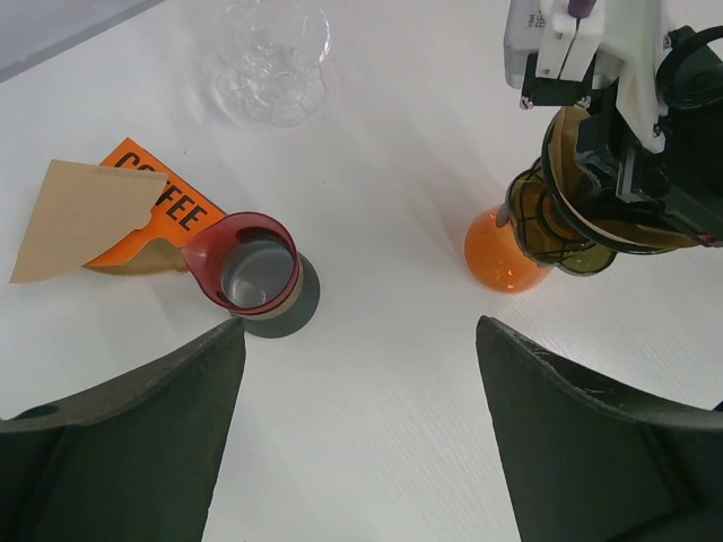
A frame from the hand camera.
I need the approach-axis distance from the fingertips to the brown paper at (88,206). (in centimetres)
Answer: 21.0
Tell me whether the brown paper at (88,206) sits left of the fingers. (Y/N)
Answer: Y
